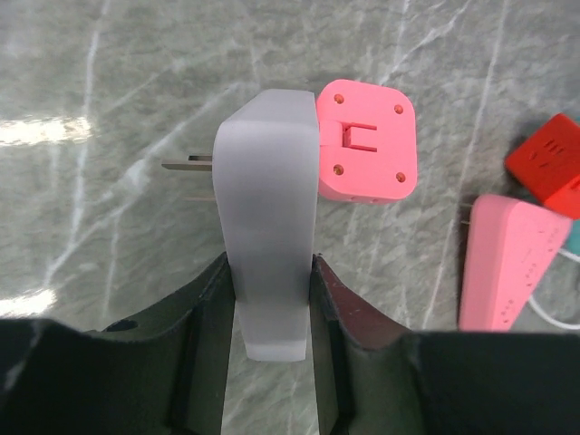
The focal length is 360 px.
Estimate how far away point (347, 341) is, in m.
0.07
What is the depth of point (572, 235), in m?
0.33
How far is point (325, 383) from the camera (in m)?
0.09
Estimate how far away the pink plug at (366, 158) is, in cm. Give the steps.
Real span: about 6.6 cm
Opposite edges: (364, 83), (368, 202)
Span in pixels = sqrt((368 - 364)^2 + (202 - 83)^2) = 119 px
Distance from the camera = focal length * real span / span in pixels = 360 * 6.6 / 119 = 20.0 cm
